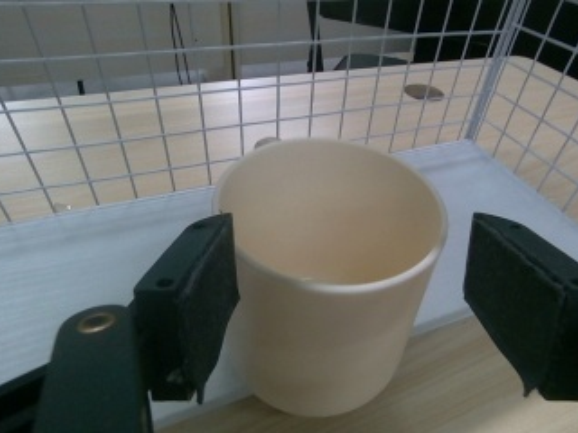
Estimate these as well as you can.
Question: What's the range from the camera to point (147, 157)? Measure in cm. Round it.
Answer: 34 cm.

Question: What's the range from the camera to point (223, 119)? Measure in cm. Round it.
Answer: 39 cm.

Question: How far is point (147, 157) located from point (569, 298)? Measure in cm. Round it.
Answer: 33 cm.

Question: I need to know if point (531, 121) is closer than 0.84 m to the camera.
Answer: Yep.

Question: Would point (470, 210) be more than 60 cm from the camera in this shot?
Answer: Nope.

